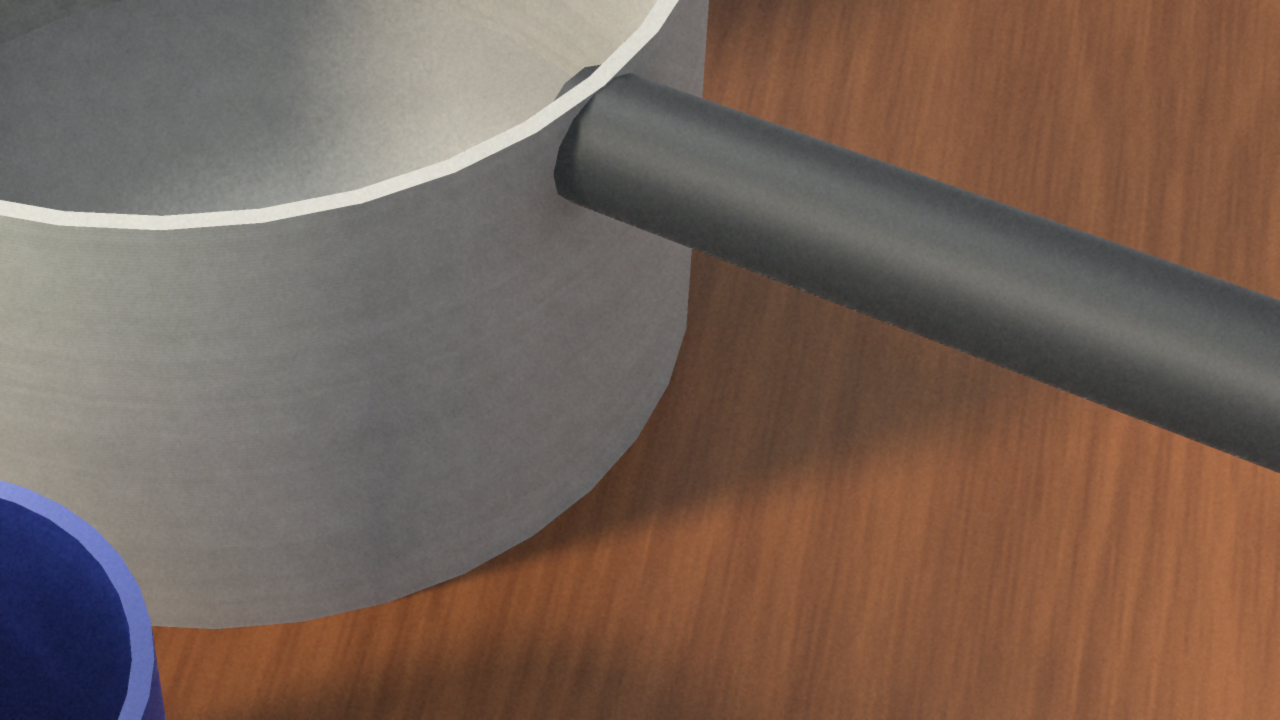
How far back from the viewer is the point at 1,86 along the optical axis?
63.1 centimetres

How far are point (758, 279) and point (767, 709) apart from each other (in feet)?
0.33

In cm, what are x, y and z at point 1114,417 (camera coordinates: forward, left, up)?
(58.0, -8.4, -1.0)

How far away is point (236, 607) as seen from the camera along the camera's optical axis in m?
0.54

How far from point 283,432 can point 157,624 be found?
5.4cm

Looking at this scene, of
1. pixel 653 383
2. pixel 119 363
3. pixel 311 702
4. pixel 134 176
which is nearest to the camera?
pixel 119 363

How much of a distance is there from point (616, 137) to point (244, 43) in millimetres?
170

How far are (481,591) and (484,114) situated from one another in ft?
0.38

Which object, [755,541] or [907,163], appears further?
[907,163]

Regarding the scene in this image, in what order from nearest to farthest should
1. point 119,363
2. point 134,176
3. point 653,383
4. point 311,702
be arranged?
point 119,363
point 311,702
point 653,383
point 134,176

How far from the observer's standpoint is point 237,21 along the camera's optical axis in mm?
645

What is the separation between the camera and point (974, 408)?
0.58 m

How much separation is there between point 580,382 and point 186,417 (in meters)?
0.07

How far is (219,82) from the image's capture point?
63.3 cm

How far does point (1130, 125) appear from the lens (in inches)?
24.94

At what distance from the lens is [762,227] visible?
0.48 meters

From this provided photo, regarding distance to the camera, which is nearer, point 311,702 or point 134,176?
point 311,702

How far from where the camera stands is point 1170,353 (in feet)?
1.44

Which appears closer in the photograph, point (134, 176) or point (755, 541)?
point (755, 541)

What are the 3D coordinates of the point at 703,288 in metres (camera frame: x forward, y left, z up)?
(0.601, -0.012, 0.013)

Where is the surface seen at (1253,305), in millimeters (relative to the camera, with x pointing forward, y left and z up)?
(438, -82, 7)

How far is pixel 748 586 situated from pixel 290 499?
0.08 meters

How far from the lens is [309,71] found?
63.5cm
